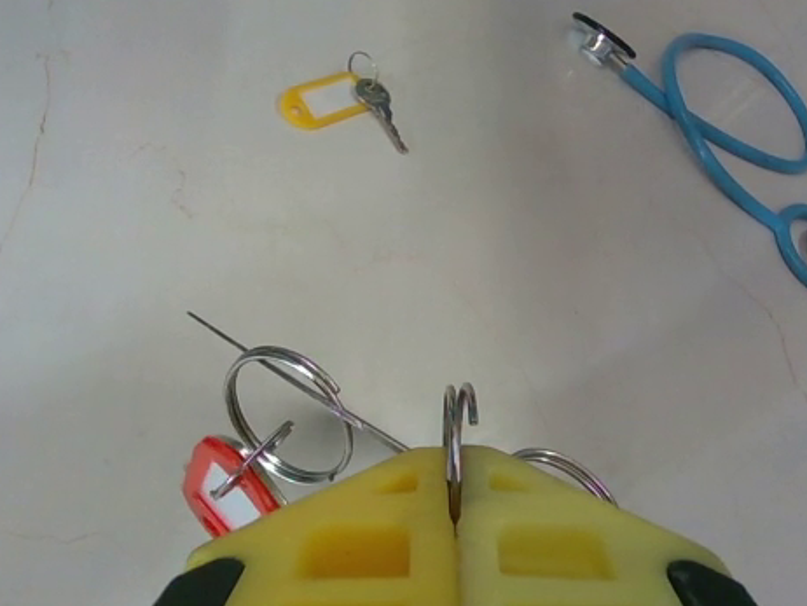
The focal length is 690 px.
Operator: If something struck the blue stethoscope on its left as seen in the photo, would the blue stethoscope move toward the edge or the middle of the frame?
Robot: the edge
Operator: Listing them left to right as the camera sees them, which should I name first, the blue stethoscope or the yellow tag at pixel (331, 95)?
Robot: the yellow tag
